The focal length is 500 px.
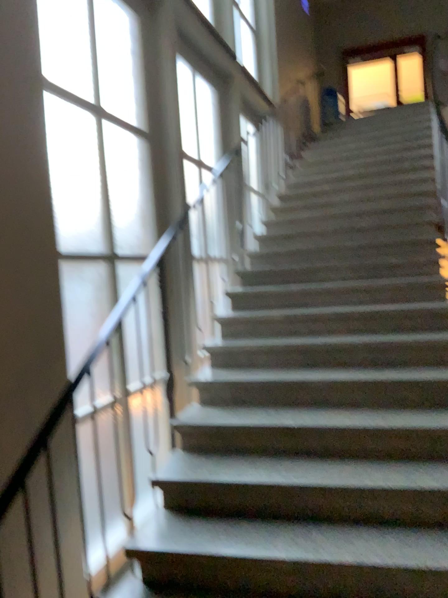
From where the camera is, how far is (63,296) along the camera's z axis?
2627 mm

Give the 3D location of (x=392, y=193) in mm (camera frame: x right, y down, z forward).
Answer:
(1584, -922, 4699)

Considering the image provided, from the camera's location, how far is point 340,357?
291 centimetres

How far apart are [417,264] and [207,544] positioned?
8.23 ft

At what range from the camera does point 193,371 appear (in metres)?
3.67

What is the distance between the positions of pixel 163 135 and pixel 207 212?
2.20ft

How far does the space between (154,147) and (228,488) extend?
8.13 ft

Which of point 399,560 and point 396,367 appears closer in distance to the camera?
point 399,560

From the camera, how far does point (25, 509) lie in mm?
1846

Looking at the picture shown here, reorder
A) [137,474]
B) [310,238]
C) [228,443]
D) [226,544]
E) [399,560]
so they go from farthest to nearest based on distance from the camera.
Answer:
[310,238]
[137,474]
[228,443]
[226,544]
[399,560]

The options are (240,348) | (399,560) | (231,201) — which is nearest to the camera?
(399,560)

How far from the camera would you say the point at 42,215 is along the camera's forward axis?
6.91 feet

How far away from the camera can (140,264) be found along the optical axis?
3293 millimetres

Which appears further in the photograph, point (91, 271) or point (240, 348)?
point (240, 348)

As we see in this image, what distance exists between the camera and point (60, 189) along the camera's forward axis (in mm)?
2709

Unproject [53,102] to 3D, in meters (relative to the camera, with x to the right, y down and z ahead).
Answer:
(-0.91, -1.02, 2.69)

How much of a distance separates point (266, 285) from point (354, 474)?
197 cm

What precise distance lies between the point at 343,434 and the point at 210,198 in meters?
2.24

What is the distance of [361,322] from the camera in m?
3.24

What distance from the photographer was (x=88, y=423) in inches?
79.1

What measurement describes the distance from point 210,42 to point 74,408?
355cm

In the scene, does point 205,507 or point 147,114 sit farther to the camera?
point 147,114

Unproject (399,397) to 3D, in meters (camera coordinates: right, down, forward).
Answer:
(0.90, 0.54, 2.57)
